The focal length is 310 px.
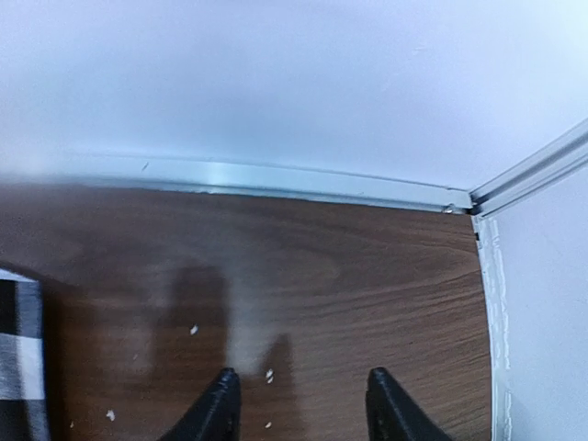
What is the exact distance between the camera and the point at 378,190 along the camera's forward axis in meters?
0.28

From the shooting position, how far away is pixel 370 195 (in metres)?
0.27

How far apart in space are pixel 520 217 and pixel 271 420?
1.064 feet

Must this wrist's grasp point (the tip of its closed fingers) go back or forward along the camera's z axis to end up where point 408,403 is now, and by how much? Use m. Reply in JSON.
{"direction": "back", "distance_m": 0.025}

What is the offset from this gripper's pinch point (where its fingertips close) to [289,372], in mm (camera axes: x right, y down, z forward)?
(-8, 51, 105)

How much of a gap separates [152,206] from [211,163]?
0.06m

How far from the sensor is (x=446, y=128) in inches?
8.49

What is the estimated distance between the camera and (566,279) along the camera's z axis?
0.23 meters

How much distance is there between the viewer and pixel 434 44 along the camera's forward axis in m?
0.14

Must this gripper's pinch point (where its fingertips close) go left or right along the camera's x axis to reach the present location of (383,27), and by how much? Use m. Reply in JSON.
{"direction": "right", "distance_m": 0.042}

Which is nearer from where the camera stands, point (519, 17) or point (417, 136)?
point (519, 17)

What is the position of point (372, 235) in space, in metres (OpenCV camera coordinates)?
(0.061, 0.014, 0.253)

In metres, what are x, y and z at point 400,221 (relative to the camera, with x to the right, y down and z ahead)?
(0.090, 0.003, 0.267)

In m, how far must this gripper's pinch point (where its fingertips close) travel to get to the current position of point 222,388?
0.03

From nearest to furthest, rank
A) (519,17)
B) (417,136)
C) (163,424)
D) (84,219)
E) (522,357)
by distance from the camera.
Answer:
(519,17), (163,424), (84,219), (417,136), (522,357)

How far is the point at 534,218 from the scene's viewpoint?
27.4cm

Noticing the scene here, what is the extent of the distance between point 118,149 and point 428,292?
286mm

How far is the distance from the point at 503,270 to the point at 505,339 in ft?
0.27

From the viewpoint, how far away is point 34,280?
0.530 feet

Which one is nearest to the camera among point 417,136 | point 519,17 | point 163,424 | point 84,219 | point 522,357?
point 519,17

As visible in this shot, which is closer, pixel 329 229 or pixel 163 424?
pixel 163 424

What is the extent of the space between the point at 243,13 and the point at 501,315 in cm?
37.2

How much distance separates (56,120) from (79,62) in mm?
68

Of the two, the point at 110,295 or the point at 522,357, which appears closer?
the point at 110,295

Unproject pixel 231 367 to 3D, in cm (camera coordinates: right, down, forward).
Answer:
(-4.5, 9.8, 18.7)

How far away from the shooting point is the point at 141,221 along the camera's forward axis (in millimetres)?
202

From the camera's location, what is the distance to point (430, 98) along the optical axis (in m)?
0.19
